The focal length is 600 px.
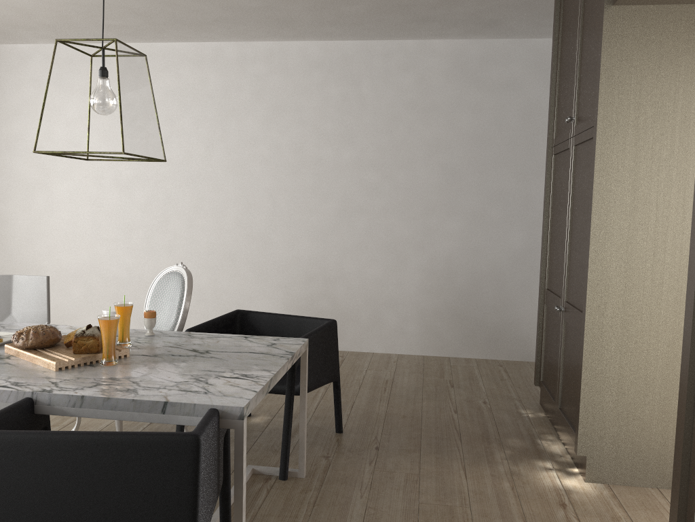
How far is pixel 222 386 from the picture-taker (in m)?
1.79

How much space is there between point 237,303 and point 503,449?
261cm

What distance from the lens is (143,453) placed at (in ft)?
4.50

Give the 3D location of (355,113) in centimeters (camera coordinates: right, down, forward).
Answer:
(6, -112, 457)

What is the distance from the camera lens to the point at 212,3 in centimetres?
378

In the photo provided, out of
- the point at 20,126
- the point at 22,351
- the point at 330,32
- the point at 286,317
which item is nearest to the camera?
the point at 22,351

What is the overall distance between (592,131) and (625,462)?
138 cm

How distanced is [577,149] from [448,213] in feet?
5.76

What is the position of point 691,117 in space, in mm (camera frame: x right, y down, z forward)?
(1343, -561, 2352)

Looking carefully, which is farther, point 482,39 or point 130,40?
point 130,40

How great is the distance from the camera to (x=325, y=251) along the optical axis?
469cm

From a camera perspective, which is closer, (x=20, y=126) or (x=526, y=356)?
(x=526, y=356)

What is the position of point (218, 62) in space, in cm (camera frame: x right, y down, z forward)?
(-100, -154, 468)

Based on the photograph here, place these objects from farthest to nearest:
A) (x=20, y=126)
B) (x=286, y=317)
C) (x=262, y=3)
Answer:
(x=20, y=126), (x=262, y=3), (x=286, y=317)

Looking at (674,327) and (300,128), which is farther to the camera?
(300,128)

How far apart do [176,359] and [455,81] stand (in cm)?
321

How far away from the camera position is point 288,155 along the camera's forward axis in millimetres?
4665

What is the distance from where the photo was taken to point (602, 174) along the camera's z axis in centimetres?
241

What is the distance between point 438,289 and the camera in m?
4.59

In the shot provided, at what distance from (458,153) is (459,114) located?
0.93ft

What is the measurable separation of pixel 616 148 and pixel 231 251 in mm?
3137

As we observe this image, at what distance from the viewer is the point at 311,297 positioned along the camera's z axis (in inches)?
186

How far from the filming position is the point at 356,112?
15.0 feet
